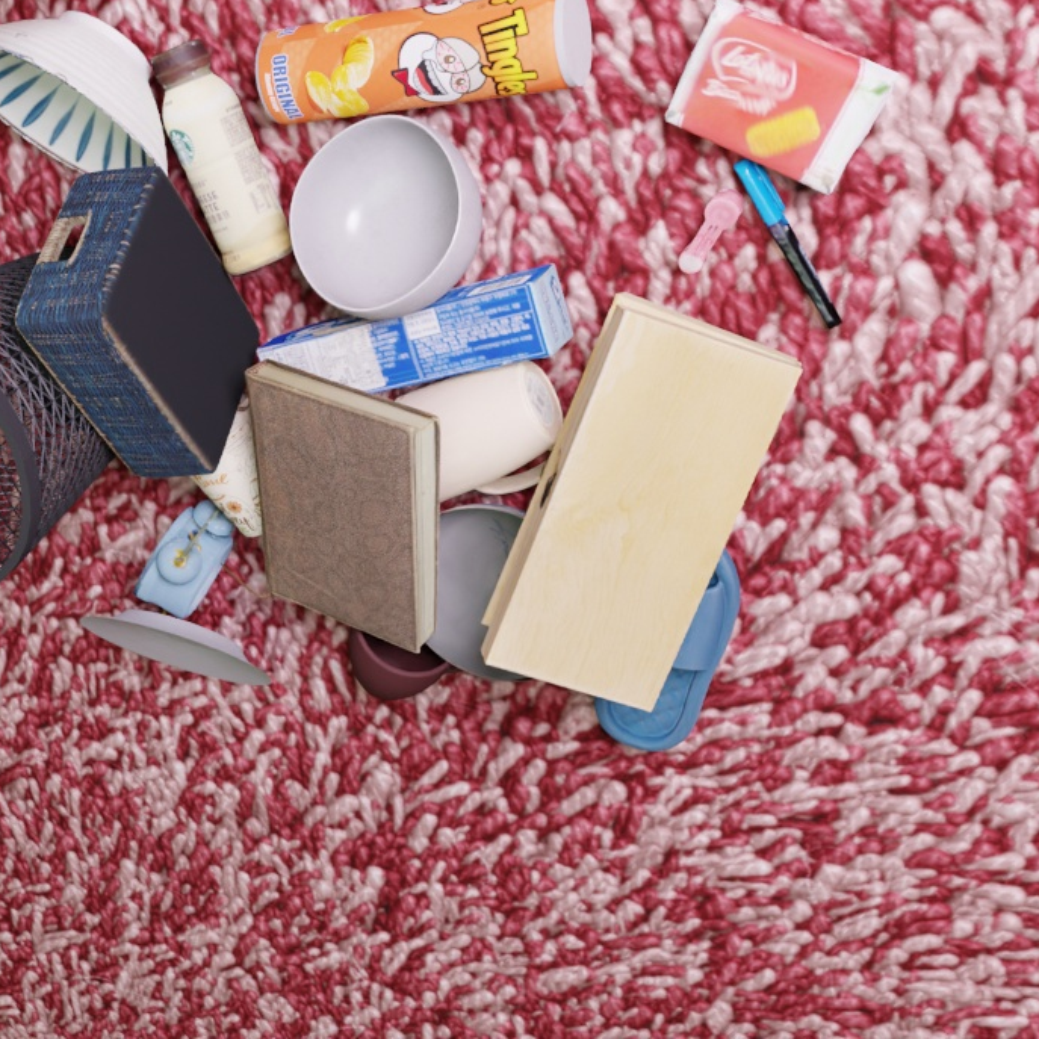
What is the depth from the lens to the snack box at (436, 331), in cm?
99.8
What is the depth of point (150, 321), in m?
0.961
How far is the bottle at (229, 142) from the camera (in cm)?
99.7
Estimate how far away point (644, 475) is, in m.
0.849
